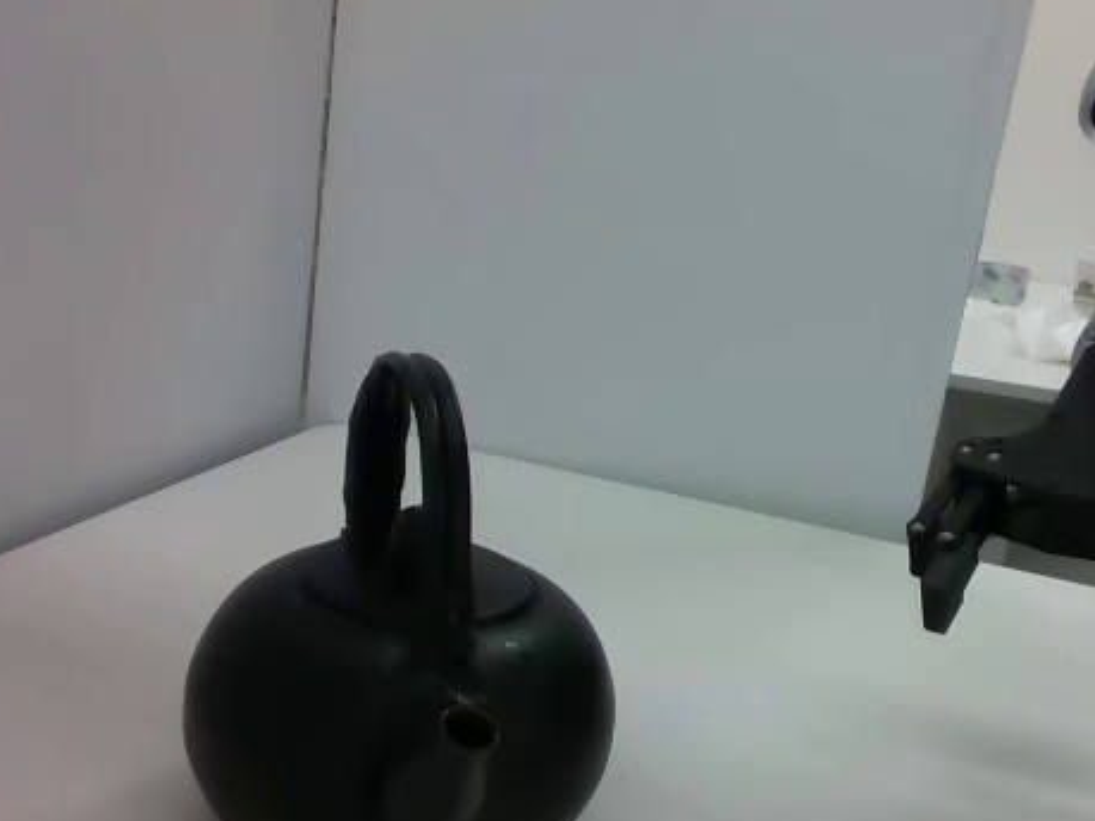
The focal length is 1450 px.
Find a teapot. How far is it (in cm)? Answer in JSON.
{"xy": [397, 698], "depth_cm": 41.1}
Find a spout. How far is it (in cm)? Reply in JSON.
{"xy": [435, 793], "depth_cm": 41.1}
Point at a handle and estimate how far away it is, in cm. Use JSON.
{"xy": [404, 387], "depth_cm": 43.2}
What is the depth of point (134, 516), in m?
0.74
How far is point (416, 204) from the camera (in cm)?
90.2
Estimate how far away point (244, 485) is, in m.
0.81
